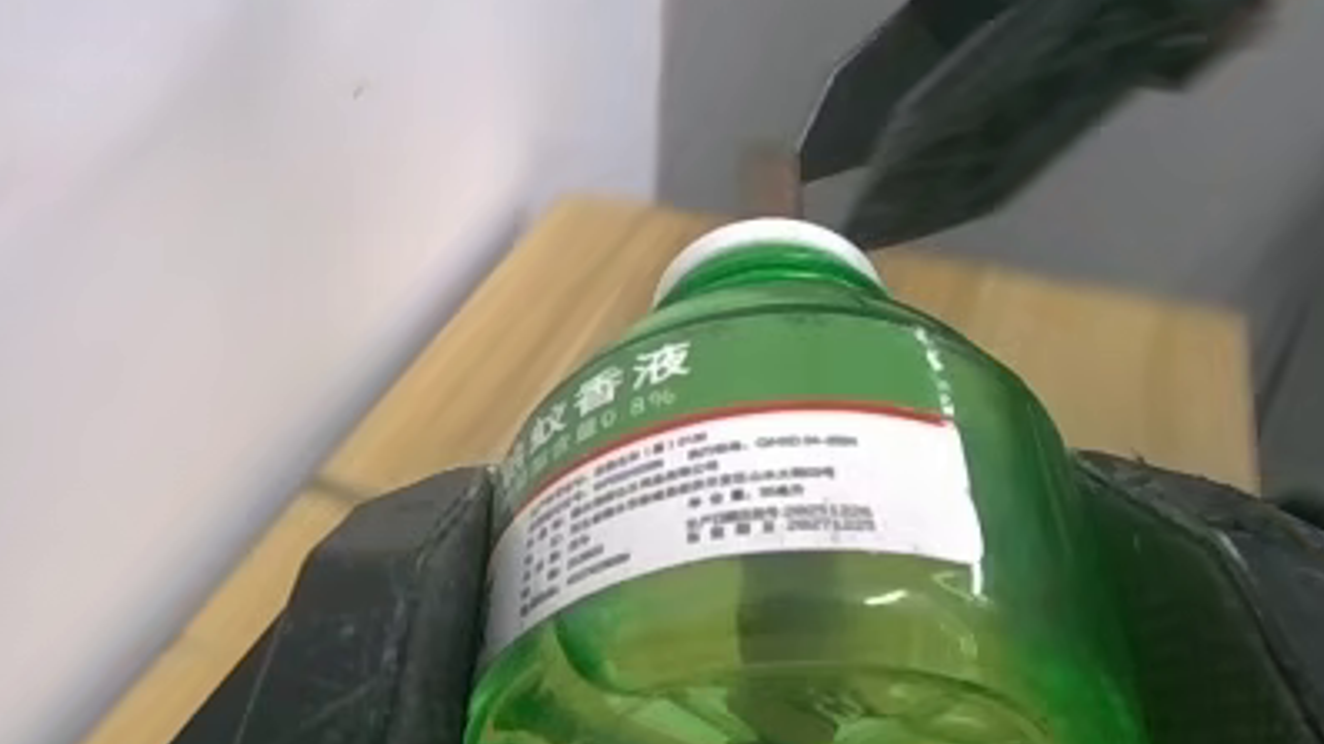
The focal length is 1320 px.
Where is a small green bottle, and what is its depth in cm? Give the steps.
Position in the image: (802, 712)
Opposite edges: (475, 690), (1077, 514)
Apparent span = sqrt((1077 - 475)**2 + (690 - 514)**2) = 627 px
Actual span ~ 3.8 cm
Depth = focal length * actual span / apparent span = 1320 * 3.8 / 627 = 8.0 cm
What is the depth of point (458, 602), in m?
0.080
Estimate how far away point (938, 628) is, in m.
0.070
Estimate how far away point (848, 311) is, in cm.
8.7
